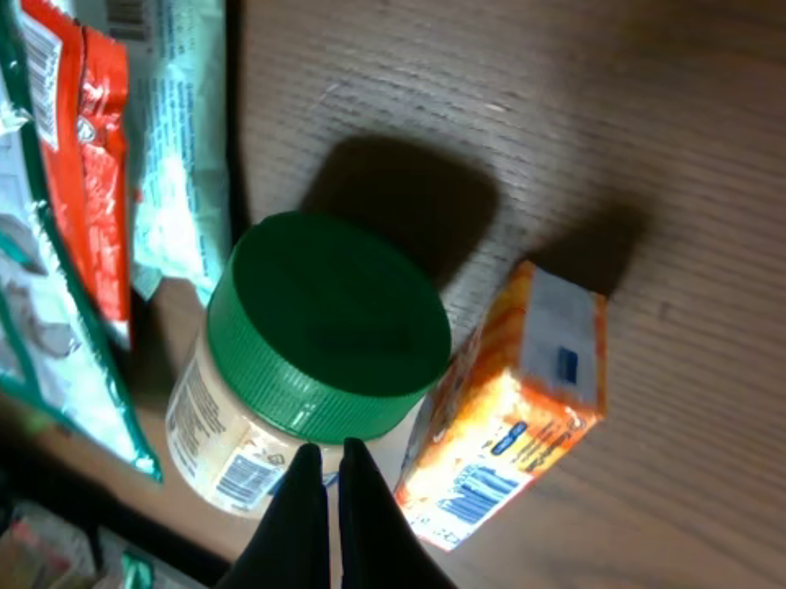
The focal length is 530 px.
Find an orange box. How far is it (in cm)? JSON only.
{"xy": [513, 408], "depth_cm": 11.9}
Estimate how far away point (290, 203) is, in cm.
17.7
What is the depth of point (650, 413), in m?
0.166
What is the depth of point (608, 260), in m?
0.145
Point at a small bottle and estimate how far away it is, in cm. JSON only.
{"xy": [320, 354], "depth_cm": 12.6}
